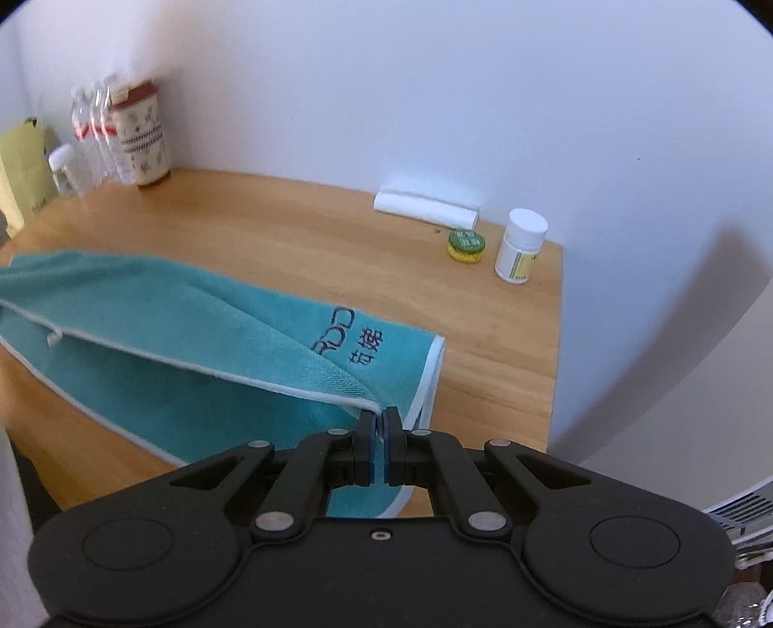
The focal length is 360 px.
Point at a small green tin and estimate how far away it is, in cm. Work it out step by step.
Location: (465, 244)
Edge pixels: (447, 244), (485, 248)
Apparent size = sqrt((485 - 447)**2 + (248 - 244)**2) = 38 px
Real size ~ 4.1 cm
Depth = focal length * real size / apparent size = 360 * 4.1 / 38 = 38.8 cm
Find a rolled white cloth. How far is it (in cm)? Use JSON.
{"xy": [424, 208], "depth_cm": 40.0}
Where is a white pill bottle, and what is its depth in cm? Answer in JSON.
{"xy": [522, 246], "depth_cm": 31.3}
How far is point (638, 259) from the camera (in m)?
0.365
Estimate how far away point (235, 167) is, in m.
0.481
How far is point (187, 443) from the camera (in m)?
0.228
